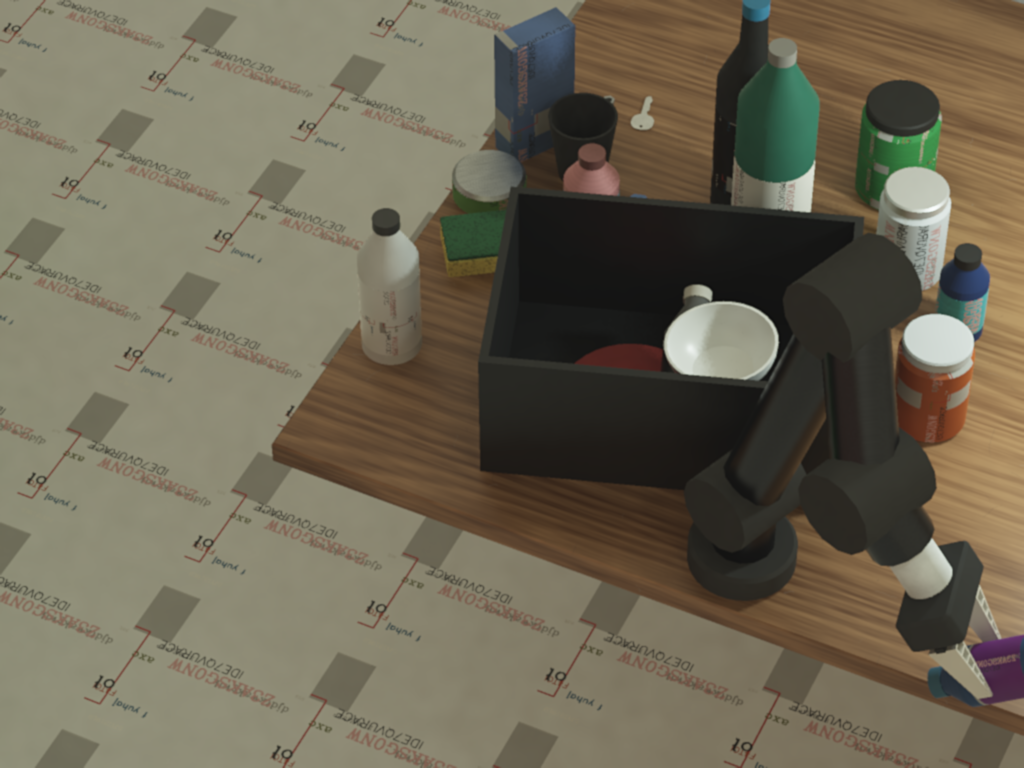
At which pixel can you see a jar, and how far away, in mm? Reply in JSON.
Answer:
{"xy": [917, 219], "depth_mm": 3500}

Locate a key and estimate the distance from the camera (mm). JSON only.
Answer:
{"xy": [643, 118], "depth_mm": 3778}

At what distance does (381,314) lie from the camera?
3460mm

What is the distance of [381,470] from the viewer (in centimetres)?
341.4

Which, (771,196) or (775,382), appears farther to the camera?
(771,196)

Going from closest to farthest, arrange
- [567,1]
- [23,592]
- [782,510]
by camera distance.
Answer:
[782,510], [23,592], [567,1]

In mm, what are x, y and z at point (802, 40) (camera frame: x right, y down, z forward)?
(350, -414, 3874)

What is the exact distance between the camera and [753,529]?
126.28 inches

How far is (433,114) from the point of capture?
4.86 meters

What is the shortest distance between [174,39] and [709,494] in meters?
2.01

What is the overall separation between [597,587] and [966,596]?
1.27 meters

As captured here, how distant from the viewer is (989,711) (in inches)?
126.24

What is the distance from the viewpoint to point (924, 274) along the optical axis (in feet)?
11.69

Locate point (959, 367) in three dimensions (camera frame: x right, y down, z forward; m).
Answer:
(0.467, -0.017, 3.356)

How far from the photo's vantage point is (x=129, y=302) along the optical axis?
459.3cm

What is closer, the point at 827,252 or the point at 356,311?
the point at 827,252

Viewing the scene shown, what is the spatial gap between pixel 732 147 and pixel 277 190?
1307 mm

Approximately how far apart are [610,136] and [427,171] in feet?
3.77

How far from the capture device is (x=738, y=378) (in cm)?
336.7
